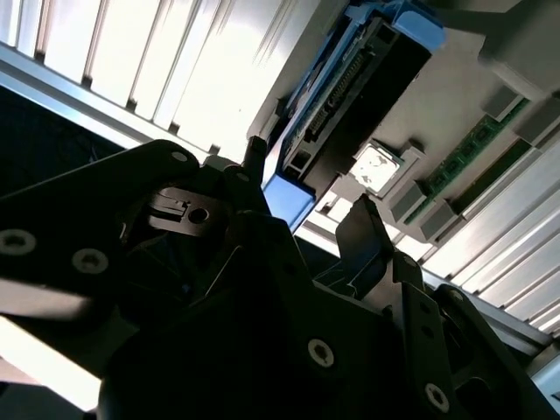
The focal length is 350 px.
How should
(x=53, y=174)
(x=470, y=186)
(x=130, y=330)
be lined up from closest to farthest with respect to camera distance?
(x=130, y=330), (x=470, y=186), (x=53, y=174)

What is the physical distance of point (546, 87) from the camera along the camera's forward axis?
0.13 meters

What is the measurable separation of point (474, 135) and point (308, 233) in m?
0.17

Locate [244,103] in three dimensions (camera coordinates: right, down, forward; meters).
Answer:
(-0.029, -0.087, 0.288)

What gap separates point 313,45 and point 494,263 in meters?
0.29

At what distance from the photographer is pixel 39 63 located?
0.28 metres

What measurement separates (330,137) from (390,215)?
8.15 inches

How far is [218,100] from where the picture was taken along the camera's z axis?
28.9cm

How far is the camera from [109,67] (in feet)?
0.92

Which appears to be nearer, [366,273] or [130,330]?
[130,330]

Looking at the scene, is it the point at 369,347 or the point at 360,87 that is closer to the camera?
the point at 369,347

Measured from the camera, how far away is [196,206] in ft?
0.34

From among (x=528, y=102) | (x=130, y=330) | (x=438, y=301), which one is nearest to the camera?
(x=130, y=330)

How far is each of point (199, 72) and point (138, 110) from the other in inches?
2.59

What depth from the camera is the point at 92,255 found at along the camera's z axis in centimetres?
6.6

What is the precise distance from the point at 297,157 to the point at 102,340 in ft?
0.33

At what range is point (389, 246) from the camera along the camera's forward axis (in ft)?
0.42

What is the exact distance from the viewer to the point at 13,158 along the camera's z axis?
1.26m

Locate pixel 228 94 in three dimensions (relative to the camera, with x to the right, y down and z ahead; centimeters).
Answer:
(-4.1, -9.4, 28.5)

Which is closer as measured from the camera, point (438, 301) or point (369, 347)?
point (369, 347)

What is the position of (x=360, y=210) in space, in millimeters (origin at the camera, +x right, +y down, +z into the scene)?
(35, 1, 149)

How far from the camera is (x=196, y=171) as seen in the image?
10.7cm

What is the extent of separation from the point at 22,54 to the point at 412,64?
31.0cm
